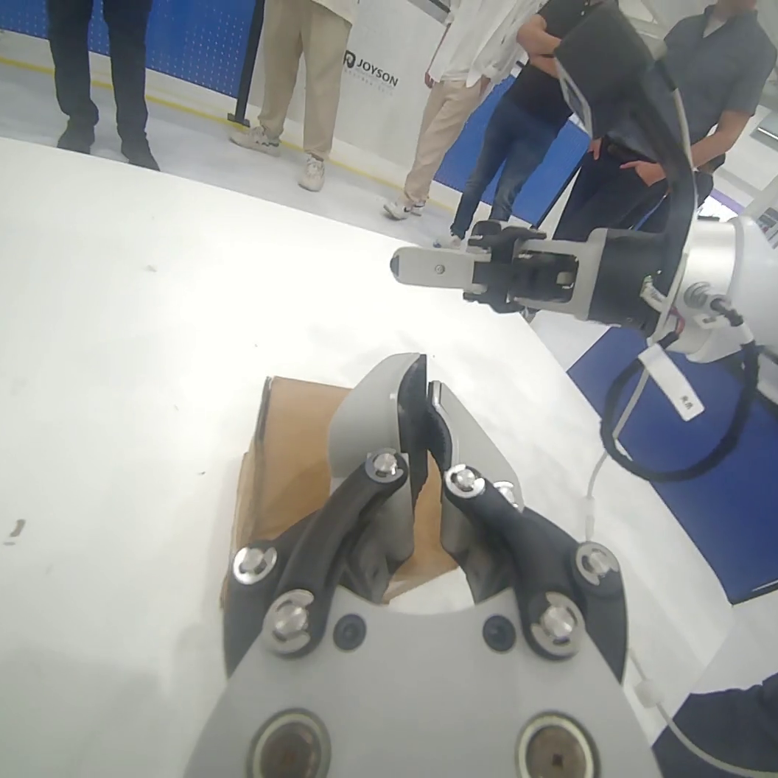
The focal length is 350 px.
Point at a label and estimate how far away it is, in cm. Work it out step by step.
Position in the image: (659, 365)
Edges: (648, 349), (696, 416)
Size in the image = √((696 − 648)² + (416 − 349)²) = 82 px
True size ≈ 3.6 cm
Distance from the camera = focal length × true size ÷ size in the image = 350 × 3.6 ÷ 82 = 15.4 cm
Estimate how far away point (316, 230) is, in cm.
44.0
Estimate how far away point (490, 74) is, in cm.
160.8
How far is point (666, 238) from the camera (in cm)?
17.7
